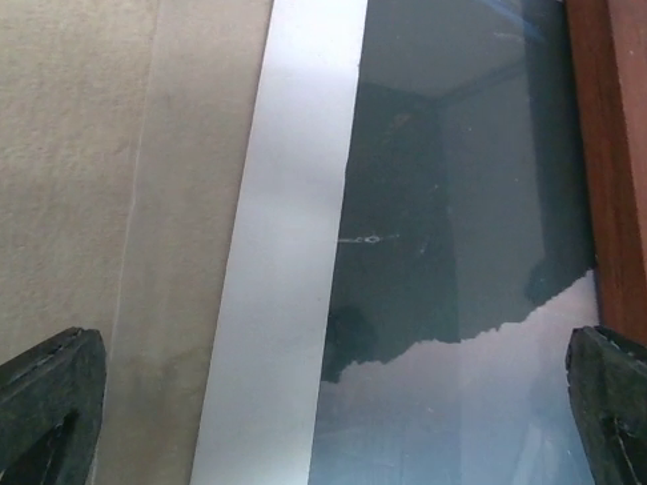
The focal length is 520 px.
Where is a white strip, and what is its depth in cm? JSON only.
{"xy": [257, 423], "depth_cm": 10.9}
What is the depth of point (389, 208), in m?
0.131
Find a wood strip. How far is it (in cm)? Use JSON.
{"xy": [645, 265], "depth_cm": 14.4}
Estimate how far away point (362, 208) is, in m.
0.128
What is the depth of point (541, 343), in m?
0.143
